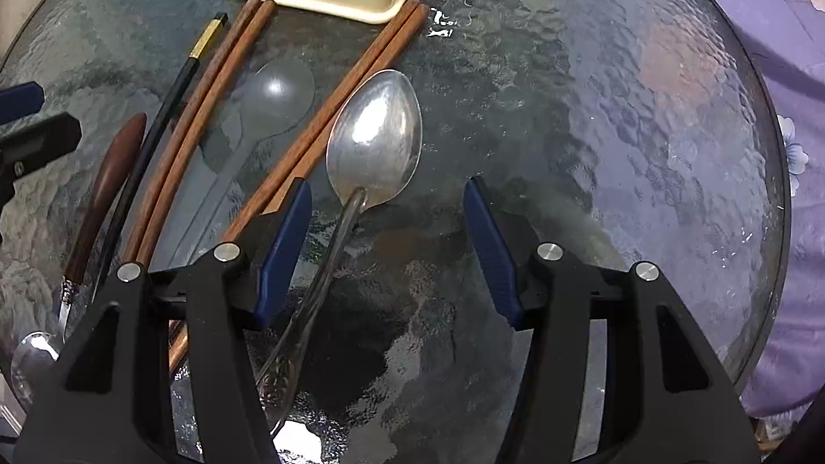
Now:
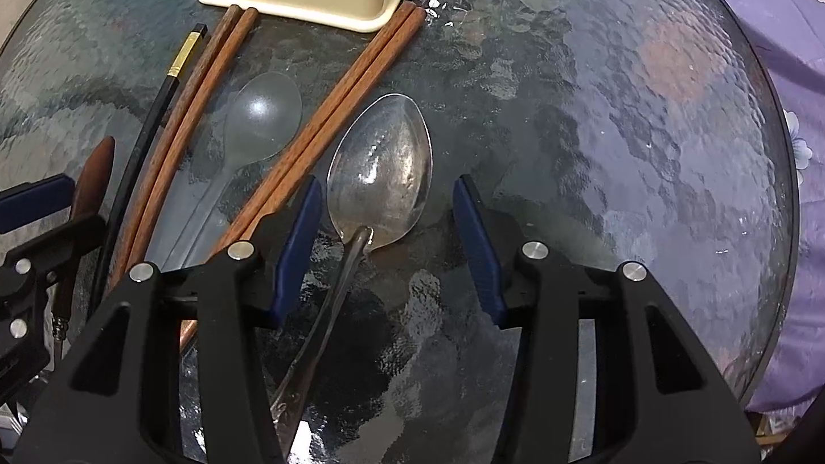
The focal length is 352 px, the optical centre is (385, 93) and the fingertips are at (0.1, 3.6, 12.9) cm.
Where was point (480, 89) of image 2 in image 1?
[479, 76]
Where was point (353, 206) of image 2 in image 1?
[351, 169]
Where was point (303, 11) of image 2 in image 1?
[319, 3]
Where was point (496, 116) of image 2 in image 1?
[493, 100]
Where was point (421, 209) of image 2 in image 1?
[413, 170]
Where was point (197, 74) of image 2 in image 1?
[220, 57]
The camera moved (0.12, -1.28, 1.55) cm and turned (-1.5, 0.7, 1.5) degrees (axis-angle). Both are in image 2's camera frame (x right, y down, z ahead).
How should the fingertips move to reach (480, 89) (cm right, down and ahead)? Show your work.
Match in image 1: (479, 76)
Lens distortion: small
Without the rotation = (479, 76) rotated by (1.5, -0.7, -1.5) degrees = (474, 64)
Parallax in y = 64 - 89 = -25 px
Pixels from centre = 64 - 93 = -29 px
Depth = (focal length × move down - pixels from centre × move ahead) / parallax = (352 × (-1.28) - (-29) × 1.55) / (-25) = (-450.56 - (-44.95)) / (-25) = -405.61 / (-25) = 16.2 cm
Right of the camera = (x - centre x) × depth / focal length = (480 - 385) × 16.2 / 352 = 4.4 cm
Down from the camera = (y - centre y) × depth / focal length = (89 - 93) × 16.2 / 352 = -0.2 cm
Offset = (right, down, depth) - fingertips = (4.4, -0.2, 16.2) - (0.1, 3.6, 12.9) = (4.3, -3.8, 3.3) cm
Would the fingertips close on that exact spot? no
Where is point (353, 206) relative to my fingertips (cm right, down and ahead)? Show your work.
Match in image 1: (351, 169)
Lens distortion: too large to triangulate
Depth ≈ 11.9 cm
Right of the camera ≈ -1.1 cm
Down from the camera ≈ 4.0 cm
Offset = (right, down, depth) - fingertips = (-1.1, 4.0, 11.9) - (0.1, 3.6, 12.9) = (-1.2, 0.4, -1.0) cm
Would the fingertips close on that exact spot? yes
